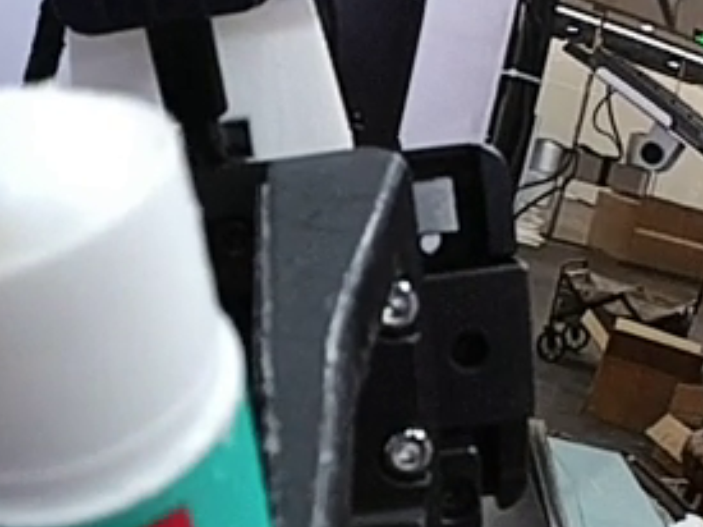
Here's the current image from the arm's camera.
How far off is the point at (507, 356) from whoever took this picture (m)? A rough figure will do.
Its depth is about 0.15 m.
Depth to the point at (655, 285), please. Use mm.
Roughly 4603 mm from the viewpoint.
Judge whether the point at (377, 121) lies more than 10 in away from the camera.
nope
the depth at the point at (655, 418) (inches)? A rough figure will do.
Estimated at 138 in.
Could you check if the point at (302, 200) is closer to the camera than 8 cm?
nope
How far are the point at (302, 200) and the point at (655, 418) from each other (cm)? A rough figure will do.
They're about 369 cm apart.
